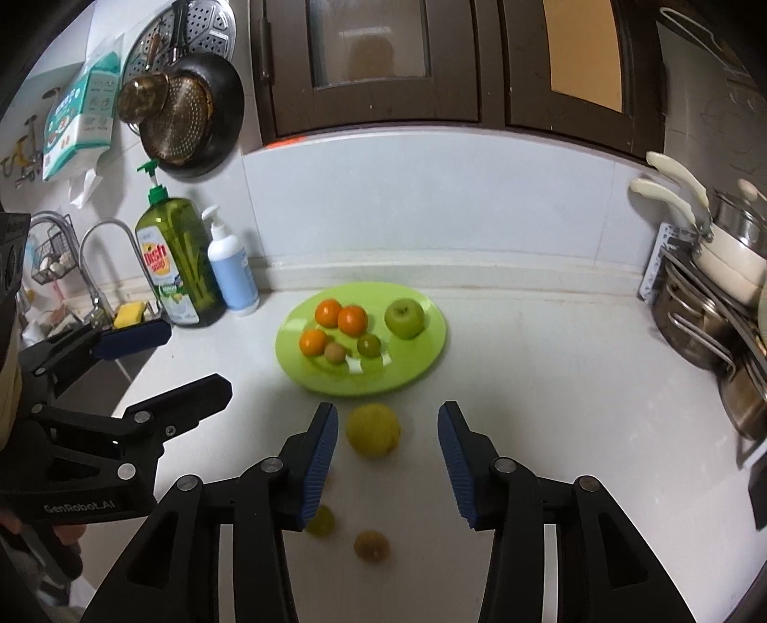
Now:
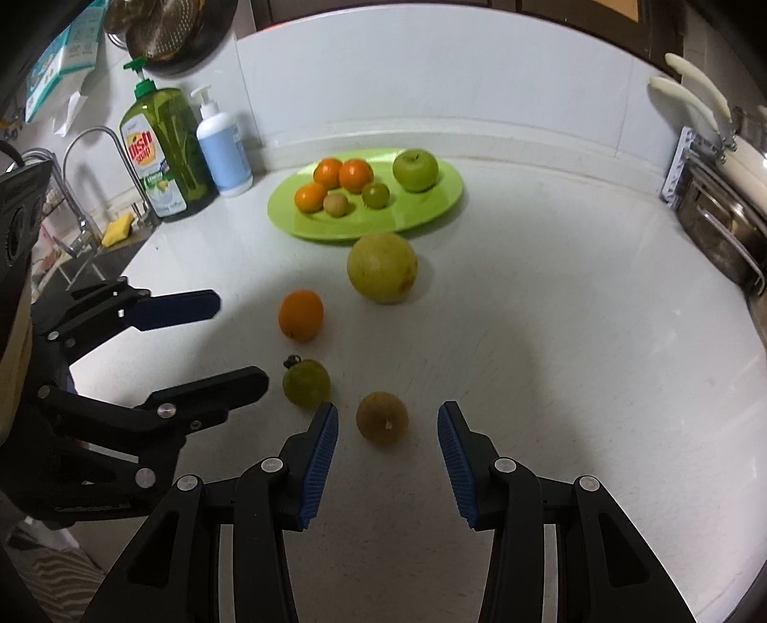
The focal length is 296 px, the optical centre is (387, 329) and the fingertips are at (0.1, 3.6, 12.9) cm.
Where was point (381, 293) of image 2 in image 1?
[372, 455]
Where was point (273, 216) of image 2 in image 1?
[281, 358]
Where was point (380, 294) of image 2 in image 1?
[371, 456]
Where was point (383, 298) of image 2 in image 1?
[372, 456]
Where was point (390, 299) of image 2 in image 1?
[378, 457]
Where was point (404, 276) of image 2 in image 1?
[389, 445]
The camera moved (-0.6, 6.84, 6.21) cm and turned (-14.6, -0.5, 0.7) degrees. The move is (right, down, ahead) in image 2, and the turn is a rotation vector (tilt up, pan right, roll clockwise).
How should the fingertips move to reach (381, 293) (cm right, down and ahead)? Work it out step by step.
Match in image 1: (372, 455)
Lens distortion: too large to triangulate
Depth ≈ 19.4 cm
Right of the camera = (x − centre x) × depth ÷ focal length = (381 − 387) × 19.4 ÷ 296 = -0.4 cm
Down from the camera = (y − centre y) × depth ÷ focal length = (293 − 329) × 19.4 ÷ 296 = -2.4 cm
Offset = (right, down, depth) − fingertips = (-0.4, -2.4, 19.4) − (0.1, 3.6, 12.9) = (-0.5, -6.0, 6.5) cm
If I closed now, would that point be between the fingertips? no
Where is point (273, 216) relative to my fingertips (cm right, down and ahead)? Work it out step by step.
Match in image 1: (281, 358)
Lens distortion: too large to triangulate
Depth ≈ 27.9 cm
Right of the camera ≈ -12.0 cm
Down from the camera ≈ -11.9 cm
Offset = (right, down, depth) − fingertips = (-12.0, -11.9, 27.9) − (0.1, 3.6, 12.9) = (-12.1, -15.5, 15.0) cm
If I closed now, would that point be between the fingertips? no
